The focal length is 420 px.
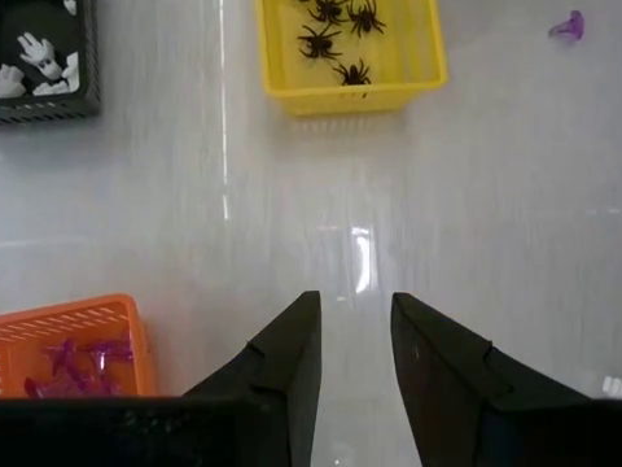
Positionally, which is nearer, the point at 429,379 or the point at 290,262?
the point at 429,379

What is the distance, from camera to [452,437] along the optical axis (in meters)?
0.069

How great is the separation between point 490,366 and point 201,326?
23.9cm

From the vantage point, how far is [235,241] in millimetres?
289

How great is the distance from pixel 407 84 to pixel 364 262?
0.388 feet

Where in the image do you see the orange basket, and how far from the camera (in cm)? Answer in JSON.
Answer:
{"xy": [25, 318], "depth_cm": 22.0}

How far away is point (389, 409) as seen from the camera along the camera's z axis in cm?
27.6

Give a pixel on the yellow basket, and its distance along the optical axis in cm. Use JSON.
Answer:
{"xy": [354, 96], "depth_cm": 26.5}

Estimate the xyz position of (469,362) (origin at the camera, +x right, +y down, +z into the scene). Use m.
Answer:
(0.026, 0.021, 0.068)

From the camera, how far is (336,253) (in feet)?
0.956

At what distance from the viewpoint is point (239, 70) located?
0.310 meters

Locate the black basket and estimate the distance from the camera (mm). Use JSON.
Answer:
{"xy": [31, 116], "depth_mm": 280}

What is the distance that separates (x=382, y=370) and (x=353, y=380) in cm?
2.1

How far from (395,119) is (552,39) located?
0.148m

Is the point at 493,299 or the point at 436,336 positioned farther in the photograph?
the point at 493,299

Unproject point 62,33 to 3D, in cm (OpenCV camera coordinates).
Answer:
(-17.7, -14.3, 30.2)

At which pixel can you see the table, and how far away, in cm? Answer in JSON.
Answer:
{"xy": [550, 195], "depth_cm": 30.7}

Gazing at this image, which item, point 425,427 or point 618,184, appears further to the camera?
point 618,184

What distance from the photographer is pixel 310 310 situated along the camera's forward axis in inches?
3.67

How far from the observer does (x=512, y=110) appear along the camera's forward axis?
316mm

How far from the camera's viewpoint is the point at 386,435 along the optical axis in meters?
0.273
